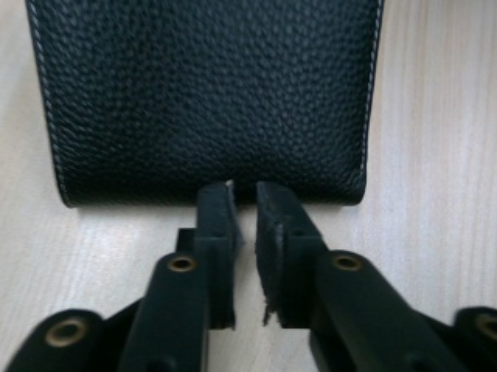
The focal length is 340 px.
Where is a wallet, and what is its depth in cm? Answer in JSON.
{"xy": [205, 92], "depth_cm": 11.3}
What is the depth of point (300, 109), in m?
0.109
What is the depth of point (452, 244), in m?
0.125
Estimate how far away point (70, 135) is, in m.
0.097
